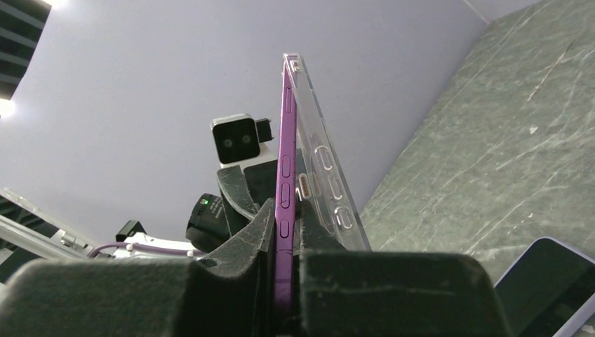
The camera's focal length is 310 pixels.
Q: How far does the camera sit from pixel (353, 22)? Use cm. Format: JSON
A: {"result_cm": 70.5}
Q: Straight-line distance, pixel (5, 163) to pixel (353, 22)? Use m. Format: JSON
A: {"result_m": 0.892}
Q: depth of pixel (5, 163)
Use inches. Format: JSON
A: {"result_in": 28.3}
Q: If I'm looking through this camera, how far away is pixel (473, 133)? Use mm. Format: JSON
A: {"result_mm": 526}
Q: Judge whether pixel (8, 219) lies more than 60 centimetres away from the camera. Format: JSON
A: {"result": true}
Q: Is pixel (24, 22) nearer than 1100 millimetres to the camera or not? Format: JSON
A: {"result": false}
